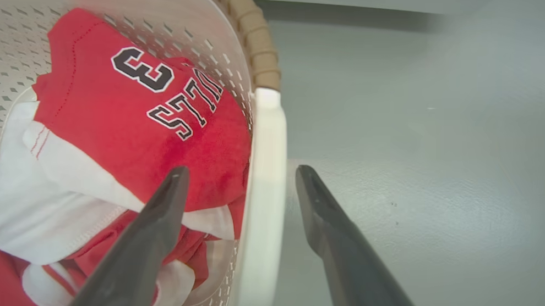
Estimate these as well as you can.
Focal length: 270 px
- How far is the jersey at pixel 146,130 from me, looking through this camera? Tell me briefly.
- I'd estimate 12.9 cm.
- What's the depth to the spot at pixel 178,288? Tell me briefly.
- Its depth is about 14.3 cm.
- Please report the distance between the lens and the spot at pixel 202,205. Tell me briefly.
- Around 13.4 cm.
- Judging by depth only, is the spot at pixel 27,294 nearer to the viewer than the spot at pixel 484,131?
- Yep
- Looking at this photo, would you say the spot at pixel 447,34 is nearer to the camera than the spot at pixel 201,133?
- Nope
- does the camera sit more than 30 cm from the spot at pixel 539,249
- Nope
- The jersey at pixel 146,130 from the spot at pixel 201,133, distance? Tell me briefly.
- About 2.7 cm.
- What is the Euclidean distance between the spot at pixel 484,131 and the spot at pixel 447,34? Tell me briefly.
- Looks like 8.4 cm.
